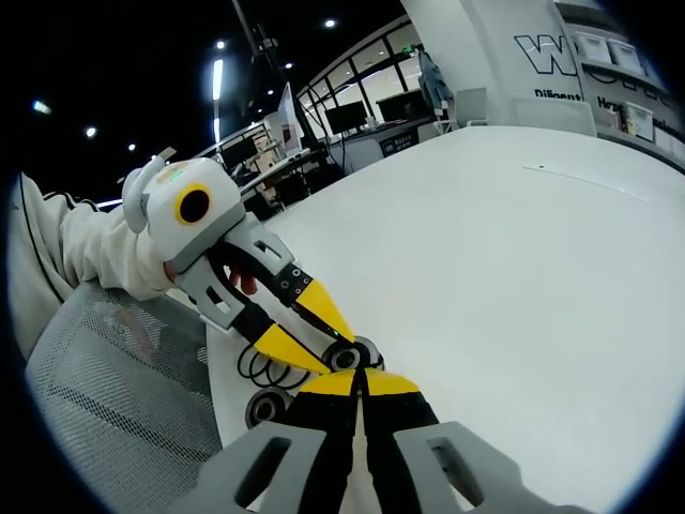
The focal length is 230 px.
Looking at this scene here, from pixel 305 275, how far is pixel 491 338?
0.14 meters

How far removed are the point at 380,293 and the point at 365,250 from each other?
0.08 m

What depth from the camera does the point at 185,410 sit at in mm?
149

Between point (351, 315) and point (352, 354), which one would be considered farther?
point (351, 315)

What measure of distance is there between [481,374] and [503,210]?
21.1 centimetres

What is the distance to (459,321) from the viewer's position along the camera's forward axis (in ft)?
0.48

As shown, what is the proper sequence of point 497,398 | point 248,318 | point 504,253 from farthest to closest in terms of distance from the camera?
point 504,253, point 248,318, point 497,398

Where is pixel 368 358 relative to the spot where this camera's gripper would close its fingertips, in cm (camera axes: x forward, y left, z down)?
(0.8, -0.6, -0.2)

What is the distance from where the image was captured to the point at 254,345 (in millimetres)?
124

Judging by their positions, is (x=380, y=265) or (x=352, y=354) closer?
(x=352, y=354)

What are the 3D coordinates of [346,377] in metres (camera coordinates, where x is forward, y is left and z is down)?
(0.096, 0.003, 0.053)

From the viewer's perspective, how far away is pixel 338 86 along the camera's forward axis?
3.39 m

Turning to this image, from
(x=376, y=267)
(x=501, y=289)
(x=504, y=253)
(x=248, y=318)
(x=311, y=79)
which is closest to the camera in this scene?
(x=248, y=318)

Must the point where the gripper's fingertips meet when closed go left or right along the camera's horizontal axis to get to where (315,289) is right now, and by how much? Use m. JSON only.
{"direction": "left", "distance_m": 0.029}

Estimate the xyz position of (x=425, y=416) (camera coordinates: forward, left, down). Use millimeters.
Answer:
(61, -24, 51)

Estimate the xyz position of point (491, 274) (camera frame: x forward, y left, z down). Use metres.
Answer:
(0.168, -0.118, 0.010)

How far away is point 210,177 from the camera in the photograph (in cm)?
12.0

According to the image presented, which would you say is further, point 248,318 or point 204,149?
point 204,149

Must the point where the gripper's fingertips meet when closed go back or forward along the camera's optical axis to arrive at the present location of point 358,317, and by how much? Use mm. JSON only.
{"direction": "forward", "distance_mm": 64}

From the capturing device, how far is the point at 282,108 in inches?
27.13

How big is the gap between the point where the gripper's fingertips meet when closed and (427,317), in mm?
67

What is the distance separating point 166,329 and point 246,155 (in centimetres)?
365.6

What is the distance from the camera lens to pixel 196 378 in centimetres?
20.1

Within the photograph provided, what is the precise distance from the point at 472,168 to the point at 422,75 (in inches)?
84.68

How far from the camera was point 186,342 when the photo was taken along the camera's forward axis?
237mm

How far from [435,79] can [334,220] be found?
2.24m

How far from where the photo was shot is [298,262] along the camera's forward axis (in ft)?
1.01
